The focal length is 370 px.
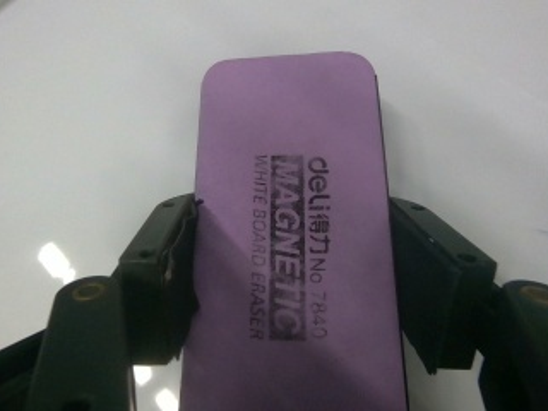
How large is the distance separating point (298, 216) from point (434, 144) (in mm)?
69

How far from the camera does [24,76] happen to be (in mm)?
147

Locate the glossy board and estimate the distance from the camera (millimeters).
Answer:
(60, 120), 139 millimeters

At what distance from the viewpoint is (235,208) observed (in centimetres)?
8.5

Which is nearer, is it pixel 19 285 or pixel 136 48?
pixel 19 285

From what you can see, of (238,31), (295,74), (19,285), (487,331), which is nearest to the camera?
(487,331)

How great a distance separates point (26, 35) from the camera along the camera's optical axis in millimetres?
154

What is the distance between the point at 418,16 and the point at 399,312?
11.7 centimetres

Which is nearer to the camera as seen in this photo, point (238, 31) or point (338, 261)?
point (338, 261)

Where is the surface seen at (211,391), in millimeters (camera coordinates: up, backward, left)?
(-38, -75, 13)

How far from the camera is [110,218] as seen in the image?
4.97 inches

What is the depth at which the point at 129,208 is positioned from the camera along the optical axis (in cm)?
12.7

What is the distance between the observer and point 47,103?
14.2cm

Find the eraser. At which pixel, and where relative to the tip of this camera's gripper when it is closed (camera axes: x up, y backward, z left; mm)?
(291,172), offset (16, 27, -2)

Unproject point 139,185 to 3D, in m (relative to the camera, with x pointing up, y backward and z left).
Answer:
(0.007, -0.129, 0.048)

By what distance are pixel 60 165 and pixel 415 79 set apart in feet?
0.44

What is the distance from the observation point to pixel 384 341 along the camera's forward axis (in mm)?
77

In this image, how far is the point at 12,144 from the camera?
0.14m

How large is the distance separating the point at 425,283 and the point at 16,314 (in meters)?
0.12
